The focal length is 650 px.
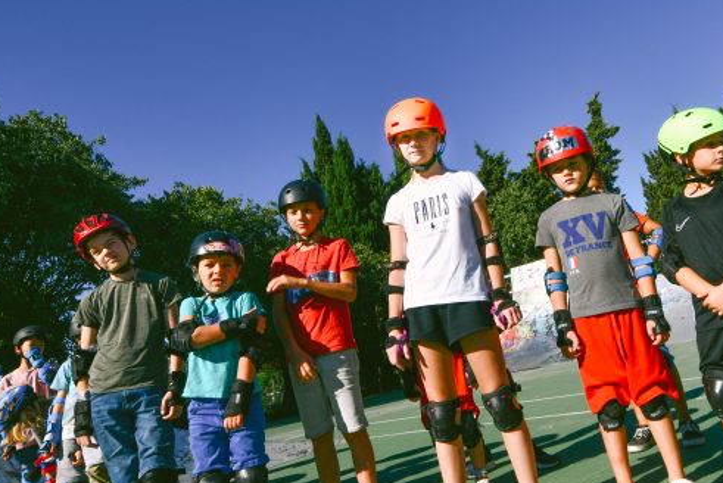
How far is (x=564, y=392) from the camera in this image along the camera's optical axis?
1034cm

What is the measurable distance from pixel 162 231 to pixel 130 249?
2520 cm

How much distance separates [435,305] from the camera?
347cm

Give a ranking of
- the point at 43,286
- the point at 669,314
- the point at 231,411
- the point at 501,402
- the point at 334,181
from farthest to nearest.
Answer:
the point at 334,181 → the point at 43,286 → the point at 669,314 → the point at 231,411 → the point at 501,402

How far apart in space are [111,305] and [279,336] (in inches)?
44.5

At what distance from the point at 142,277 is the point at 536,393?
809cm

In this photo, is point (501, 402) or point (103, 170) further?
point (103, 170)

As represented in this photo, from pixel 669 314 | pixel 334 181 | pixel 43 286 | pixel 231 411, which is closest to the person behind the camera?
pixel 231 411

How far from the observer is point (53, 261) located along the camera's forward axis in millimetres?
25275

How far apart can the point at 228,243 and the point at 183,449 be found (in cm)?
803

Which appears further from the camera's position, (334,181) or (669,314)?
(334,181)

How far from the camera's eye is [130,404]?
4.37 m

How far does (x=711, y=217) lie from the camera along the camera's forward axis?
10.8 feet

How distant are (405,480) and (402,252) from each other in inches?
133

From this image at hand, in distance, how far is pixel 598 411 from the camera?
132 inches

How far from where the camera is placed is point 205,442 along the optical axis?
13.1ft

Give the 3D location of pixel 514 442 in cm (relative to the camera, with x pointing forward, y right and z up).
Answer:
(333, 81, -104)

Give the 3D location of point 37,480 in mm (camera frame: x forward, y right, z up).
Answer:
(6909, -3075, -2320)

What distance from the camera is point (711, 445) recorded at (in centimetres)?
472

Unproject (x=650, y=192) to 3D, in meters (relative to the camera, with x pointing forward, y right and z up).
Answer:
(35.12, 16.51, 2.81)

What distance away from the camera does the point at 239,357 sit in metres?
4.08

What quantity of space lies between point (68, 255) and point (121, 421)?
22002 mm

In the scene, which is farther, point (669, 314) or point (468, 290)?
point (669, 314)
